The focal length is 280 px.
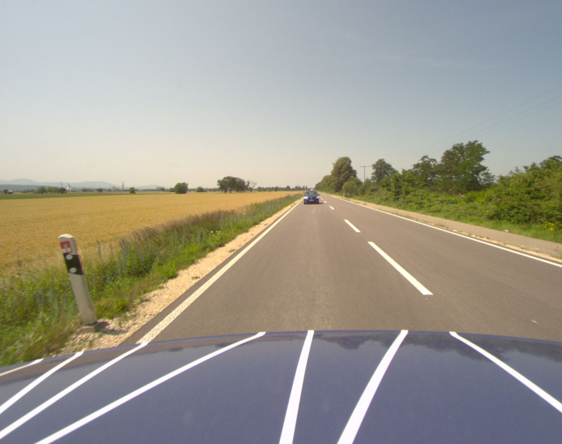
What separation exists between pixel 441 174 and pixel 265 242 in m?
76.3

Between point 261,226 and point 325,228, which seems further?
point 261,226

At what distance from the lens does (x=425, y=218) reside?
1717 cm

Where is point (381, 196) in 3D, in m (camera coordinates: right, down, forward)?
(14.34, -3.65, 37.67)

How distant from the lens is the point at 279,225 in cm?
1358

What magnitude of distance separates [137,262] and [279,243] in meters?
3.99

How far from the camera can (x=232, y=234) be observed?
10029mm

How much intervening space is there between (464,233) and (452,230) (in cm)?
104

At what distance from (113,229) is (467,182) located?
5905 centimetres

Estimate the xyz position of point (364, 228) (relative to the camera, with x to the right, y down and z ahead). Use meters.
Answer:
(3.56, 0.27, 11.37)

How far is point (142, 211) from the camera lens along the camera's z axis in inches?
1196

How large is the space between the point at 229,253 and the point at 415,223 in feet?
30.6

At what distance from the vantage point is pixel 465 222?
14.4m

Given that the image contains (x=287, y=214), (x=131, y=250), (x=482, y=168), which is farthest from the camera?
(x=482, y=168)

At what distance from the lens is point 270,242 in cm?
919

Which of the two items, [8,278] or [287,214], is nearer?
[8,278]

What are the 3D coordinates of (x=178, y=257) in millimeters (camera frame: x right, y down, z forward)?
(-2670, 907, 7885)

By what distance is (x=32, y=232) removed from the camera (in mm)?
16517

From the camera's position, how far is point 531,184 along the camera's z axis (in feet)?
39.1

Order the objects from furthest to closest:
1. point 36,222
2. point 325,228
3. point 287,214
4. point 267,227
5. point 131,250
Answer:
point 36,222 > point 287,214 > point 267,227 > point 325,228 > point 131,250

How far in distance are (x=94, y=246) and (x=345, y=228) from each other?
9949mm

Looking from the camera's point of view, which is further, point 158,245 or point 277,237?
point 277,237

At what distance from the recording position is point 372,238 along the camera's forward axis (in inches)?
355
